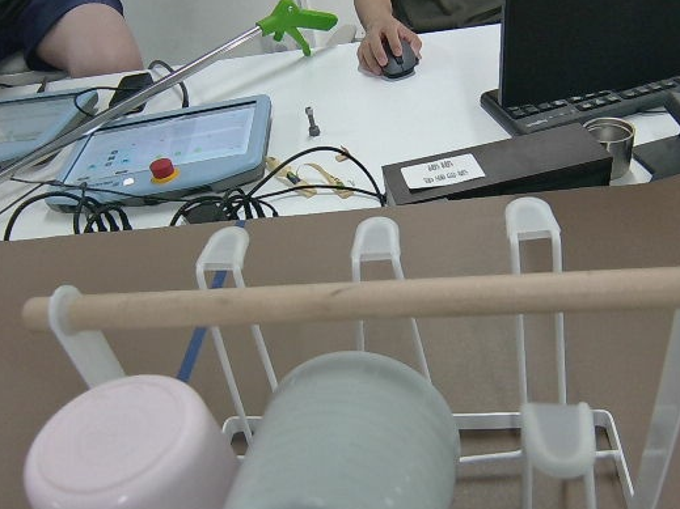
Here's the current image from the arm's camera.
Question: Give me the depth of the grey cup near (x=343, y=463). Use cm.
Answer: 17.3

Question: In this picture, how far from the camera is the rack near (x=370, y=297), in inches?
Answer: 8.0

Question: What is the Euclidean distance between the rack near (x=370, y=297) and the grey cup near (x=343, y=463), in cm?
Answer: 5.6

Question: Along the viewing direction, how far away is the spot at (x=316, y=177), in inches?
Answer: 31.3

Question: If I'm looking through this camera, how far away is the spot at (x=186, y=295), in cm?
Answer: 22.0

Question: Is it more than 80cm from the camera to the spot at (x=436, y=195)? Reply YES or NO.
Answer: NO

